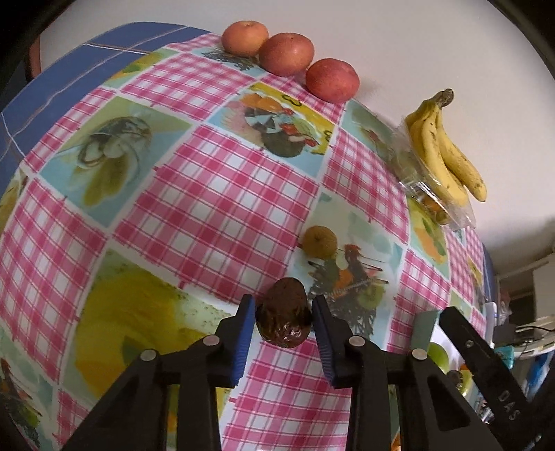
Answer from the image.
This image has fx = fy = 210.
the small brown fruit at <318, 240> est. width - 26 mm
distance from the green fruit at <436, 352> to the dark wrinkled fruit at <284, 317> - 178 mm
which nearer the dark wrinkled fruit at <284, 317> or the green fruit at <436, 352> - The dark wrinkled fruit
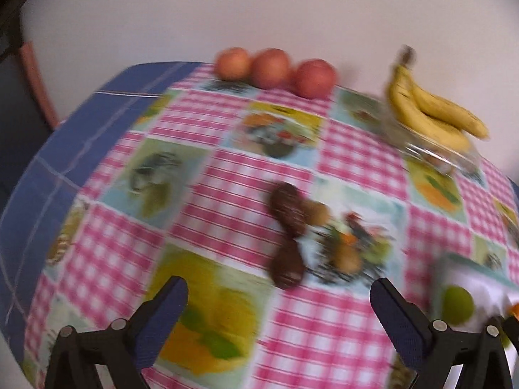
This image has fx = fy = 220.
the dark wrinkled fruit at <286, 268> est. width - 30 mm
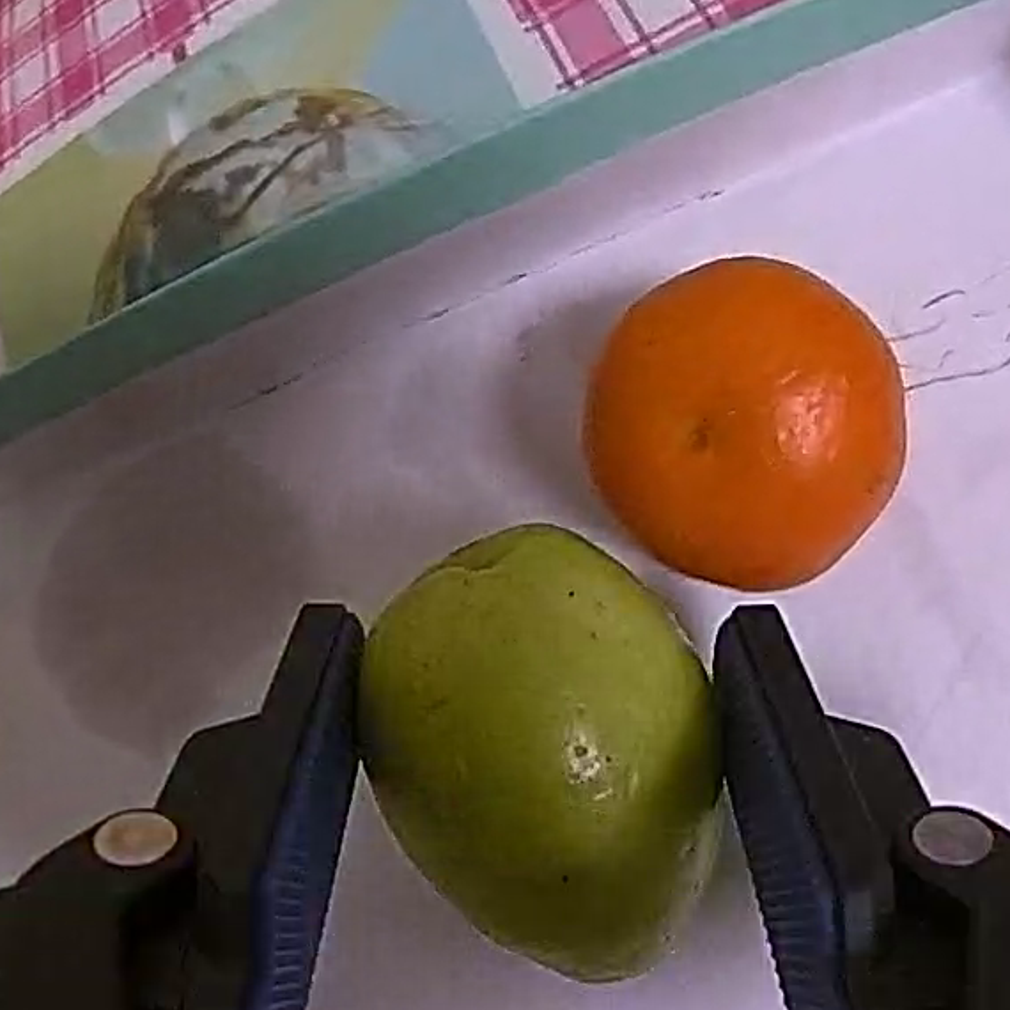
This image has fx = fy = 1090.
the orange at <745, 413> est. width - 38 mm
